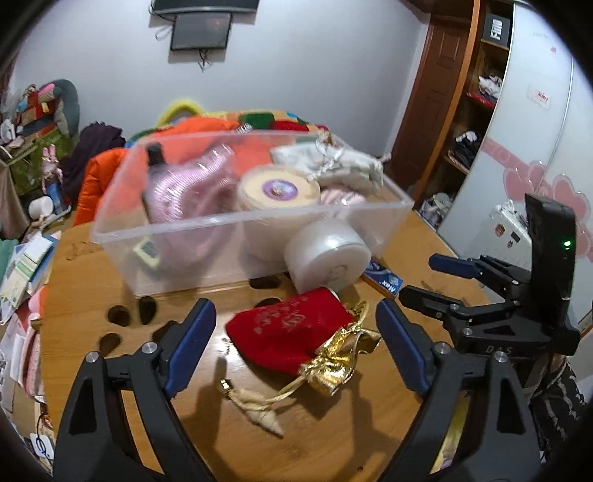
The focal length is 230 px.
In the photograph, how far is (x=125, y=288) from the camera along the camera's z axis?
0.15m

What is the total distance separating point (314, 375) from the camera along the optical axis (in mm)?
106

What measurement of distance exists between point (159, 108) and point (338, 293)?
1.75 meters

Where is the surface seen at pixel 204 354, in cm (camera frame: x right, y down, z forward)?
(-6.7, 8.2, 13.9)

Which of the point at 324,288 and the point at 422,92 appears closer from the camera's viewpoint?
the point at 324,288

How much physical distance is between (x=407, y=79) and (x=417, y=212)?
60.81 inches

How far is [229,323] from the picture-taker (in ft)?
0.50

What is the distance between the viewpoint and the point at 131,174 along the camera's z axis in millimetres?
179

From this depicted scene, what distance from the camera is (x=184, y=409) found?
0.344 ft

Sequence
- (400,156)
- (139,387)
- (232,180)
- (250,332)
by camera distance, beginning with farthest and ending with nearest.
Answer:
(400,156) > (232,180) > (250,332) > (139,387)

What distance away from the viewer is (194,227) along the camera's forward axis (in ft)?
0.41

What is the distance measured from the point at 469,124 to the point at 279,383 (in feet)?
5.99

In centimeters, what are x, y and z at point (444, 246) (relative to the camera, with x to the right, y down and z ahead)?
(22.4, 1.1, 29.5)

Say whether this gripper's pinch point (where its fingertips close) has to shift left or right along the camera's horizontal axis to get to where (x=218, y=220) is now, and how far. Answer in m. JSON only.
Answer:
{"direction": "left", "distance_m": 0.046}

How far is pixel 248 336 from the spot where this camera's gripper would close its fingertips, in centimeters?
4.3

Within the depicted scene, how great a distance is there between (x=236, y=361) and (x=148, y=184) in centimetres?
14.3

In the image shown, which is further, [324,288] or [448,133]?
[448,133]

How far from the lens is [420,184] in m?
1.39

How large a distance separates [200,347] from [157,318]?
9.0 centimetres

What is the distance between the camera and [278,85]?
148.6cm

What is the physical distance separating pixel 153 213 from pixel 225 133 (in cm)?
14.7

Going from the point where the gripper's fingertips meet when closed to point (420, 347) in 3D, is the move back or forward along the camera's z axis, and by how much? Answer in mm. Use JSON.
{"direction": "back", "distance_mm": 62}

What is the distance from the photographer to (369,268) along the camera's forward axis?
0.22 m

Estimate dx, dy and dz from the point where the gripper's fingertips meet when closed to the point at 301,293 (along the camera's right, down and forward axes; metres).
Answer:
(0.004, 0.007, 0.043)

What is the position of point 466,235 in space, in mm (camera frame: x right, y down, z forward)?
(1054, -25, 1126)

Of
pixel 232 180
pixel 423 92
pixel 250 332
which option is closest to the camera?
pixel 250 332

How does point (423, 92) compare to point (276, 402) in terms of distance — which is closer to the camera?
point (276, 402)
